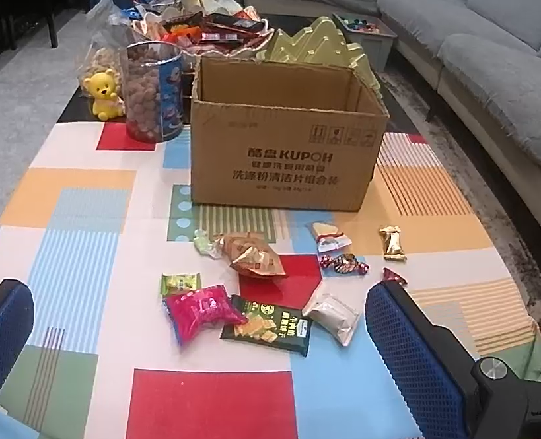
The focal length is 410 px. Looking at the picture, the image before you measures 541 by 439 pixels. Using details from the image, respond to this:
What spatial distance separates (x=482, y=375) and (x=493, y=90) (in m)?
1.286

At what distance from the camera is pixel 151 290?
16.80 inches

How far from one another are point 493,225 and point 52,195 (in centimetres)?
123.5

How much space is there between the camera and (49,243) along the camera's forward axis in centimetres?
44.7

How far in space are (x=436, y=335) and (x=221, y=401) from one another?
0.306 m

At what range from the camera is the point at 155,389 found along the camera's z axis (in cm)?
34.7

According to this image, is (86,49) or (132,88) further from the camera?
(86,49)

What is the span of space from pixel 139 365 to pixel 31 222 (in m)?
0.254

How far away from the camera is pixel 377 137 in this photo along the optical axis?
0.471m

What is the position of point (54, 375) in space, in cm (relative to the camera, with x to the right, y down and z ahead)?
(-19.9, 15.9, 33.3)

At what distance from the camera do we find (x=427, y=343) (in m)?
0.088

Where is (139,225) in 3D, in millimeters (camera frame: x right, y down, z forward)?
(-163, 9, 493)

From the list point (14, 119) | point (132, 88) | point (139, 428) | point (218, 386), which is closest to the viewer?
point (139, 428)

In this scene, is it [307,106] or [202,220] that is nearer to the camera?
[202,220]

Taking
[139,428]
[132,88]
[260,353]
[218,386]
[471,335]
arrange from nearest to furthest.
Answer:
[139,428], [218,386], [260,353], [471,335], [132,88]

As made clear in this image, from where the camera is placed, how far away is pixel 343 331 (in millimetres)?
399

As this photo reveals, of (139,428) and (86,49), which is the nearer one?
(139,428)

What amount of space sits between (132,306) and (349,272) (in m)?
0.251

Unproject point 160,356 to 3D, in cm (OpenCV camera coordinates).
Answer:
(-10.3, 13.6, 37.2)

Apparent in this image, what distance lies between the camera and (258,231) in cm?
51.3

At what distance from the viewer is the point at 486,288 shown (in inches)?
18.95

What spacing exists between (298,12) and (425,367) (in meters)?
2.175

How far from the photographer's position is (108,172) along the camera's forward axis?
1.829ft
